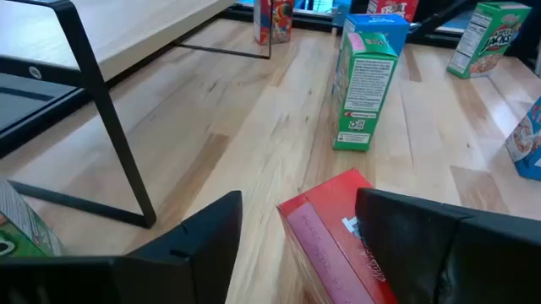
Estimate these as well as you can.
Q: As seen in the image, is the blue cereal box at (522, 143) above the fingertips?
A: yes
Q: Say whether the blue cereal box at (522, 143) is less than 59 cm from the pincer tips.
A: yes
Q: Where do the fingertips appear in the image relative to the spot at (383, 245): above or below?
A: above
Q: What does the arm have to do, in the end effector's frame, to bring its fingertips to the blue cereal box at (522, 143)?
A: right by 29.4 cm, then down by 4.4 cm, then forward by 22.1 cm
